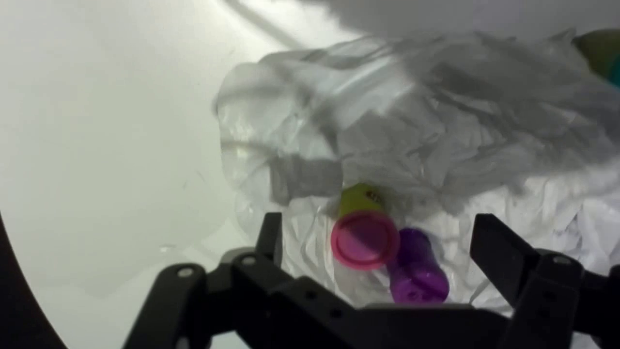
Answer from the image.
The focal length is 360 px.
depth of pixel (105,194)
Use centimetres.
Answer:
Estimated at 31.8 cm.
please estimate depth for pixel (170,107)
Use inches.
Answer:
Estimated at 11.0 in.
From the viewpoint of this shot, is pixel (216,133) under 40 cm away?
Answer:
yes
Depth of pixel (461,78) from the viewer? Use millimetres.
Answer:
About 258 mm from the camera.
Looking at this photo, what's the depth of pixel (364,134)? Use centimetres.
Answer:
Maybe 27.6 cm.
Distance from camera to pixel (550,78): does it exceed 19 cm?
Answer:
yes
